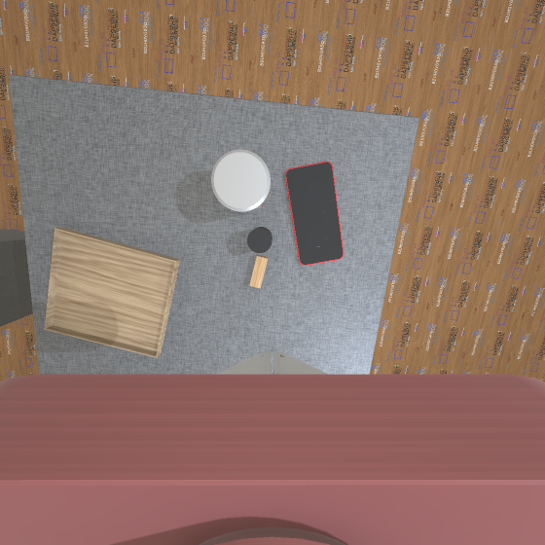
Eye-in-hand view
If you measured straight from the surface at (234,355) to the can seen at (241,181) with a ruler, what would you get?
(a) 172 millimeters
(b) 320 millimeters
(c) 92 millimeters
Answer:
b
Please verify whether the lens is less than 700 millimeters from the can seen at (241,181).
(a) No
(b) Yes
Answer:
b
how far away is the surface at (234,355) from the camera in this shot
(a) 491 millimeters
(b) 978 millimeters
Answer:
a
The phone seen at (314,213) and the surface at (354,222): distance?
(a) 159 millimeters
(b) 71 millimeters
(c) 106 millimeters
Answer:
b
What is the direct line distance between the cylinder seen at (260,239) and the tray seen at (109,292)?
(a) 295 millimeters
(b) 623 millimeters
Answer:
a
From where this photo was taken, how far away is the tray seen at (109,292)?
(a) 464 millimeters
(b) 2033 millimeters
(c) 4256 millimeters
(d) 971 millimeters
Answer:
a
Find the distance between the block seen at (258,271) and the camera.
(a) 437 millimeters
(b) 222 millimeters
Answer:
a
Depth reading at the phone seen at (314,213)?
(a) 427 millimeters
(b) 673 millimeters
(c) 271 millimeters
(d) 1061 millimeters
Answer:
a
